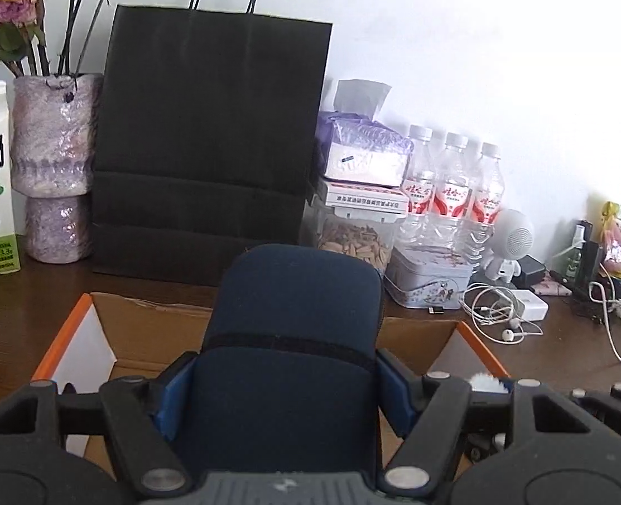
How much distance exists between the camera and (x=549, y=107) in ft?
1.974

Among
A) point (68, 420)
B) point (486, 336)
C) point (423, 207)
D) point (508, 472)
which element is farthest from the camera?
point (423, 207)

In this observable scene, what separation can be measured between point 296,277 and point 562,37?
71.4 cm

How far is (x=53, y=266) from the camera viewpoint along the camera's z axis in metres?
0.463

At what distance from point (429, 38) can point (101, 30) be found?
18.14 inches

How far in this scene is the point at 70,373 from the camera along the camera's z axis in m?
0.237

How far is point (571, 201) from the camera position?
67.9 centimetres

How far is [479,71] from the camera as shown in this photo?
22.22 inches

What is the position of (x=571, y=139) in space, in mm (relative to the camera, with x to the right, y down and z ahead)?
(475, -203, 630)

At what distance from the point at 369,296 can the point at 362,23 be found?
50.1 cm

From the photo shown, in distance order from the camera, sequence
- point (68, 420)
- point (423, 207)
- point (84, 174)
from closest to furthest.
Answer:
1. point (68, 420)
2. point (84, 174)
3. point (423, 207)

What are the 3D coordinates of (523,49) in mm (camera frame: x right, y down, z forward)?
(350, -328, 558)

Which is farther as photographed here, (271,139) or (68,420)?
(271,139)

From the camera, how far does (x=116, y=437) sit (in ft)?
0.223

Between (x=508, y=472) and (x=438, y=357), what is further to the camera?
(x=438, y=357)

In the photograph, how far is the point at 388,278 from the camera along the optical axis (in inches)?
22.02

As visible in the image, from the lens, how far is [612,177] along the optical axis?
67.4cm

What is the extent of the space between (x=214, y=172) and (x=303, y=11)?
26.1 centimetres

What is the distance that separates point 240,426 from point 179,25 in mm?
437

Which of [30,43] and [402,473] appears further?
[30,43]

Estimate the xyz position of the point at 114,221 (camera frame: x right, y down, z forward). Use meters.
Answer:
(-0.234, -0.038, 0.461)

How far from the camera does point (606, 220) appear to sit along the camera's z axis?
67.1cm

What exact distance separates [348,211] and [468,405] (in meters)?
0.393
